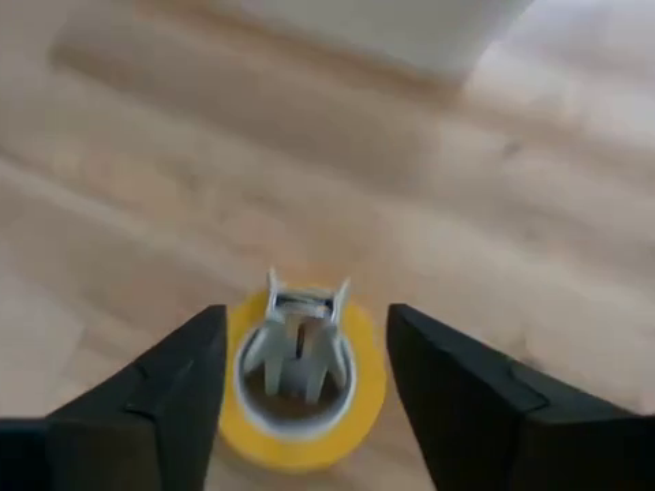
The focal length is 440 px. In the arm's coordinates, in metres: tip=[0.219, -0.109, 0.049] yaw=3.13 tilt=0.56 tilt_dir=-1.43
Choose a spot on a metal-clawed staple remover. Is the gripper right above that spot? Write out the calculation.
Metal-clawed staple remover: pixel (298, 343)
Where the gripper would land: (316, 323)
Gap right in the image ≈ -0.006 m
Gap up in the image ≈ -0.006 m
Image right, in the arm's axes = (cos(yaw), sin(yaw)) = (cos(3.13), sin(3.13)) = (-1.000, 0.012)
Image up, in the arm's axes = (-sin(yaw), cos(yaw)) = (-0.012, -1.000)
Move = gap right · image right + gap up · image up = -0.006 · (-1.000, 0.012) + (-0.006) · (-0.012, -1.000) = (0.006, 0.006) m
Target = tip + move = (0.219, -0.109) + (0.006, 0.006) = (0.225, -0.103) m
Length of the move = √(0.006² + 0.006²) = 0.008 m
Lined up (within 0.02 m)? 0.008 < 0.02, so yes
